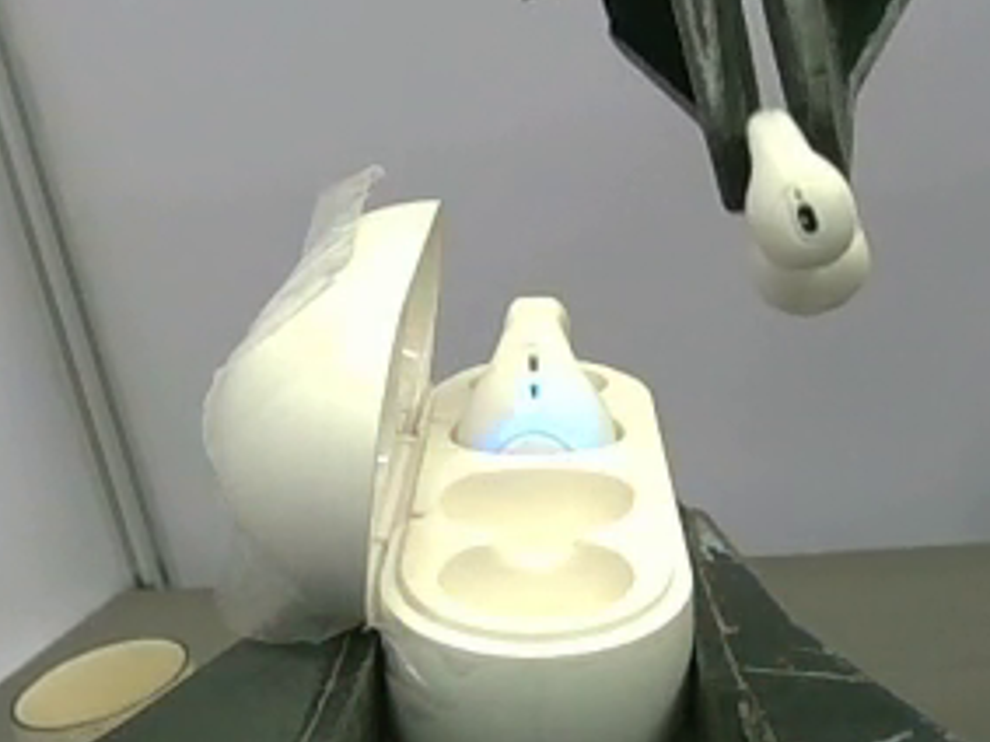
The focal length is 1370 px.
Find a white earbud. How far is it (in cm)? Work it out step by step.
Location: (799, 197)
Endpoints: (802, 134), (802, 271)
Apparent size = 271 − 134 = 137 px
True size ≈ 1.7 cm
Distance from the camera = focal length × true size / apparent size = 1370 × 1.7 / 137 = 17.0 cm
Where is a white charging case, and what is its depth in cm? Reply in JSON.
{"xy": [526, 582], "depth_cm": 10.2}
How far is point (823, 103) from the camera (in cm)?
16.9
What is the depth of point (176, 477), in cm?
107.5
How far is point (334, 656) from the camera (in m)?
0.102
